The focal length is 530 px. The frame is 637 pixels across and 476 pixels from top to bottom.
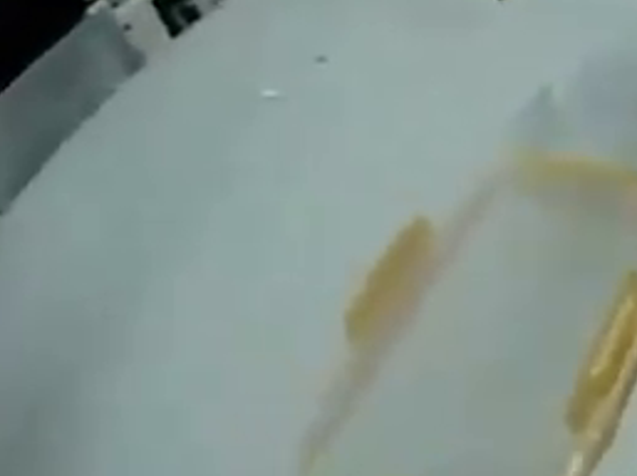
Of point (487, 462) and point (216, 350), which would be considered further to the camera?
point (216, 350)

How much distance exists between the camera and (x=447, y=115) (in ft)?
1.044

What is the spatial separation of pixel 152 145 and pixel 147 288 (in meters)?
0.253

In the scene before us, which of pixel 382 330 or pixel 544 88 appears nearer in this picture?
pixel 382 330

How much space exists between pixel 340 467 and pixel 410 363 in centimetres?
5.2

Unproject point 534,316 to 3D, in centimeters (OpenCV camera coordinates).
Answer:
(8.4, 3.1, 19.4)

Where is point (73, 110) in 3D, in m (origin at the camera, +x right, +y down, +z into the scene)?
(-0.548, -0.257, 1.018)

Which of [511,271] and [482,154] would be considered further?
[482,154]

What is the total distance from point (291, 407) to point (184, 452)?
67 millimetres

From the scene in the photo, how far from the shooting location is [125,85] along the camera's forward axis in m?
0.904

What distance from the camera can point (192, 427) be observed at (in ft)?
0.828

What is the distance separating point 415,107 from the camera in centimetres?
34.2

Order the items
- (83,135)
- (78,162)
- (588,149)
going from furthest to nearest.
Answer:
1. (83,135)
2. (78,162)
3. (588,149)

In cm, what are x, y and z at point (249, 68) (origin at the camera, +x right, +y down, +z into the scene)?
(-8.9, -18.7, 57.9)

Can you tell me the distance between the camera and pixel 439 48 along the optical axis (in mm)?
389

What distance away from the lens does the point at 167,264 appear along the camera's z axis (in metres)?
0.368

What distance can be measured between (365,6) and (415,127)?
0.291 m

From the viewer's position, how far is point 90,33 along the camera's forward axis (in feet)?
3.340

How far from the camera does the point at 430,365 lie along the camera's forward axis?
0.205 metres

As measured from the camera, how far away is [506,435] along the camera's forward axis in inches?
6.63

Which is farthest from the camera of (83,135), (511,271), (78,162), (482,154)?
(83,135)

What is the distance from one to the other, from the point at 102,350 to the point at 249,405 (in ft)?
0.520

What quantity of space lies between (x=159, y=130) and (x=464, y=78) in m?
0.376
